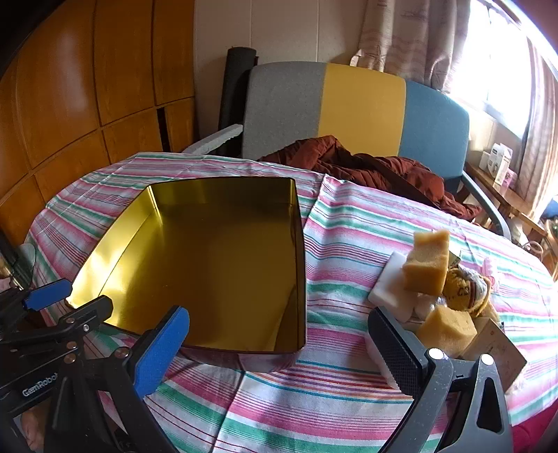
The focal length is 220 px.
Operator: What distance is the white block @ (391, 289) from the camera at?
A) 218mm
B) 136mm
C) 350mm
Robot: A
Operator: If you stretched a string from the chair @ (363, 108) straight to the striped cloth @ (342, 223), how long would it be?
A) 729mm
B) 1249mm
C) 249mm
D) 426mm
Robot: A
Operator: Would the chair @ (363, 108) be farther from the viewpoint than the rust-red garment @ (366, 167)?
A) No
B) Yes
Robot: B
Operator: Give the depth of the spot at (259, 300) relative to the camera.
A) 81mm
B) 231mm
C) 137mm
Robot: B
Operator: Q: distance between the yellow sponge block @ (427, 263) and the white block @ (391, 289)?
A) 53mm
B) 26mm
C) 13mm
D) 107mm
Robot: A
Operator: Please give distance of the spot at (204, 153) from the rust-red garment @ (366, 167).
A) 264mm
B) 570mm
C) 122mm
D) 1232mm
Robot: B
